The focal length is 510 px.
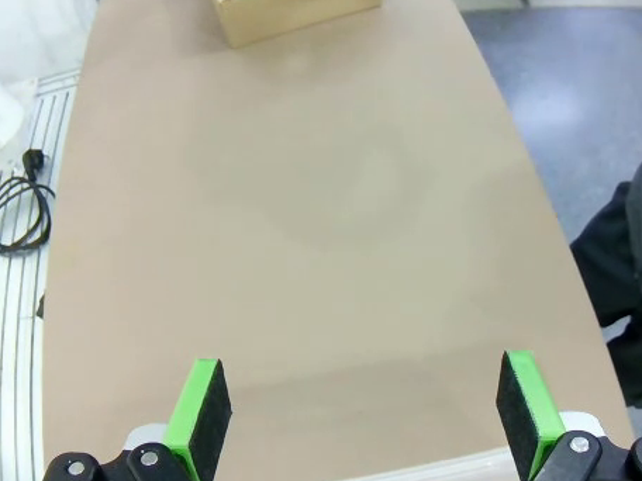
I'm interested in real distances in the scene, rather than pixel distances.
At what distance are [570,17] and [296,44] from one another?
6.453 ft

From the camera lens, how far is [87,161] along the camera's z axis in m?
0.633

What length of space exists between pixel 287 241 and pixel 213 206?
4.01 inches

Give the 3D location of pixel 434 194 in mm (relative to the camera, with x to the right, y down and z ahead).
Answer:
(127, -51, 563)

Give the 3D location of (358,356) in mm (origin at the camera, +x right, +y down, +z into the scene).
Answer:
(35, 112, 485)

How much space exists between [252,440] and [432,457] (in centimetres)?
16.7

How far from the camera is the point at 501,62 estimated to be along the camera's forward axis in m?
1.920

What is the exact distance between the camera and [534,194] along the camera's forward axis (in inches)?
21.71

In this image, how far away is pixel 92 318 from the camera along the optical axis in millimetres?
527

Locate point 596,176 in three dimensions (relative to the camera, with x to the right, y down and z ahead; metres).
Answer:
(0.979, -0.225, 1.639)

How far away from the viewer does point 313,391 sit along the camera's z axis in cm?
47.2

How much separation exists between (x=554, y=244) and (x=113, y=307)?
19.19 inches

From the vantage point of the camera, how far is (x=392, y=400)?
1.515ft

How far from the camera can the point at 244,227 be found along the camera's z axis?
1.853ft

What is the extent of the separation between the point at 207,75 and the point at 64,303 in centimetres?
36.4

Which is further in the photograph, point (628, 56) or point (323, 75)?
point (628, 56)

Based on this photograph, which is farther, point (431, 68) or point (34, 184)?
point (34, 184)

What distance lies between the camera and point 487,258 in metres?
0.520

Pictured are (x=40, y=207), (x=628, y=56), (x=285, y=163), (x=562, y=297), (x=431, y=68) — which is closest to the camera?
(x=562, y=297)

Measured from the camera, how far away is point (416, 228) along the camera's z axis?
545 millimetres

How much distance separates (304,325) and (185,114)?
336mm

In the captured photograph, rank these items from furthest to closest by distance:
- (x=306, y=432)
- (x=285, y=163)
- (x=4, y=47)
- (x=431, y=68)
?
(x=4, y=47) > (x=431, y=68) > (x=285, y=163) > (x=306, y=432)

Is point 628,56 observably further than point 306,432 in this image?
Yes
